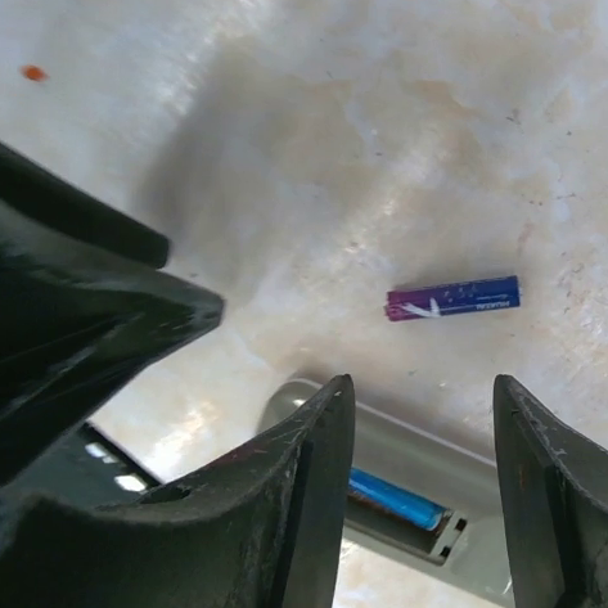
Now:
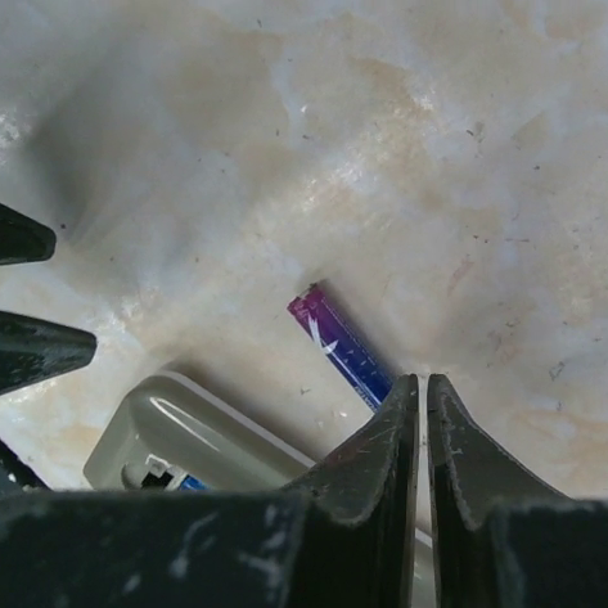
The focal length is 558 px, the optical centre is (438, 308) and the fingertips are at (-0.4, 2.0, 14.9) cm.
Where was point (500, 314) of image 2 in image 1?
[565, 263]
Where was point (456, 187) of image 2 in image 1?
[507, 164]
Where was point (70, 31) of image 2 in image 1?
[183, 114]
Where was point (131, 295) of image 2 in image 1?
[255, 321]
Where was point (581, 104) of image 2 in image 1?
[593, 75]
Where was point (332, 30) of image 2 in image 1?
[386, 65]
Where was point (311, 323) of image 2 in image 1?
[409, 308]
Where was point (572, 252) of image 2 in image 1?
out of view
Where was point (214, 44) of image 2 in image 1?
[296, 98]
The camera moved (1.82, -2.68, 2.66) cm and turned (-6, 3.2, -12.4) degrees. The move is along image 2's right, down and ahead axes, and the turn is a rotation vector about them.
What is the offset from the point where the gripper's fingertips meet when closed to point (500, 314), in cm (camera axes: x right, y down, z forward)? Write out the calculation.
In image 1: (565, 263)
Lens distortion: small
Corrected for the turn = (565, 263) rotated by (6, -3.2, 12.4) degrees = (547, 230)
Parallax in y = 230 - 314 = -84 px
Pixels from centre = 230 - 308 = -78 px
Depth = (focal length · move down - pixels from centre · move ahead) / parallax = (558 · (-2.68) - (-78) · 2.66) / (-84) = (-1495.44 - (-207.48)) / (-84) = -1287.96 / (-84) = 15.3 cm
Right of the camera = (x - centre x) · depth / focal length = (500 - 438) · 15.3 / 558 = 1.7 cm
Down from the camera = (y - centre y) · depth / focal length = (314 - 308) · 15.3 / 558 = 0.2 cm
Offset = (right, down, depth) - fingertips = (1.7, 0.2, 15.3) - (-0.4, 2.0, 14.9) = (2.1, -1.8, 0.4) cm
Between the fingers? no
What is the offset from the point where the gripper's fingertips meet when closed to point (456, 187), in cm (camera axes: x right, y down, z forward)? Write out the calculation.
In image 1: (507, 164)
Lens distortion: small
Corrected for the turn = (507, 164) rotated by (6, -3.2, 12.4) degrees = (514, 117)
Parallax in y = 117 - 187 = -70 px
Pixels from centre = 117 - 308 = -191 px
Depth = (focal length · move down - pixels from centre · move ahead) / parallax = (558 · (-2.68) - (-191) · 2.66) / (-70) = (-1495.44 - (-508.06)) / (-70) = -987.38 / (-70) = 14.1 cm
Right of the camera = (x - centre x) · depth / focal length = (456 - 438) · 14.1 / 558 = 0.5 cm
Down from the camera = (y - centre y) · depth / focal length = (187 - 308) · 14.1 / 558 = -3.1 cm
Offset = (right, down, depth) - fingertips = (0.5, -3.1, 14.1) - (-0.4, 2.0, 14.9) = (0.9, -5.1, -0.8) cm
Between the fingers? no
